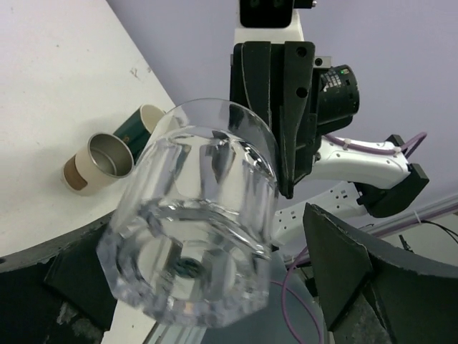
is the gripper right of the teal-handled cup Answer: Yes.
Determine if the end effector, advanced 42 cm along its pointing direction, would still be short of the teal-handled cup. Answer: No.
